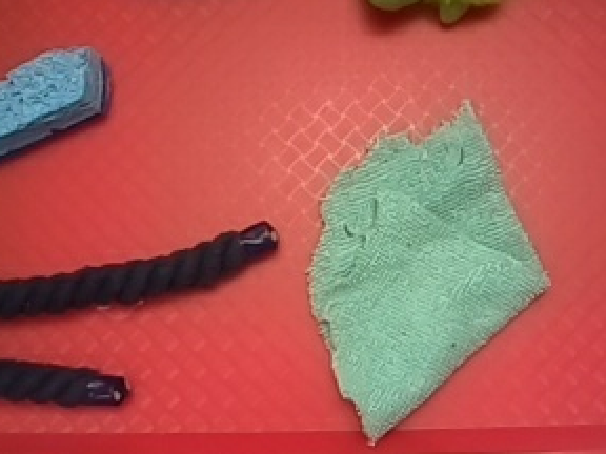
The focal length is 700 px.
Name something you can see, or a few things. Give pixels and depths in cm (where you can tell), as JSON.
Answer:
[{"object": "pale green cloth", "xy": [417, 261], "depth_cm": 27.9}, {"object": "periwinkle sponge", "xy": [28, 108], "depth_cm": 29.1}, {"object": "blue rope", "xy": [57, 293]}]

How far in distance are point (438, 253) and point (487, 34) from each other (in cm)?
9.9

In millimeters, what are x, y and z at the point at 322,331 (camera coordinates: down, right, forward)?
(43, 8, 284)

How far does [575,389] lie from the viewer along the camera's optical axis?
27.4 centimetres

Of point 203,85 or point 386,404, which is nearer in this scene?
point 386,404

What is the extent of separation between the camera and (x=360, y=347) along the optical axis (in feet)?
0.906

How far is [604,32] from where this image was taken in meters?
0.294

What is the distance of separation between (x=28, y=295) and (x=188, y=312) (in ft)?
0.213

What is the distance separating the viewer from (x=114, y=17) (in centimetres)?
31.5

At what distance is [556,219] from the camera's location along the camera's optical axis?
284mm

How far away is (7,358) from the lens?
11.46 inches

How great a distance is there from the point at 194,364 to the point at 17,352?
78mm

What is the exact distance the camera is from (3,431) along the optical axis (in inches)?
11.61

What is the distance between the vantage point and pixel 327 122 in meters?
0.298

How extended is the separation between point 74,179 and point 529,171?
194 mm

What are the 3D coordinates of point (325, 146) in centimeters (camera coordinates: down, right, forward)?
(-3.4, 0.9, 29.7)
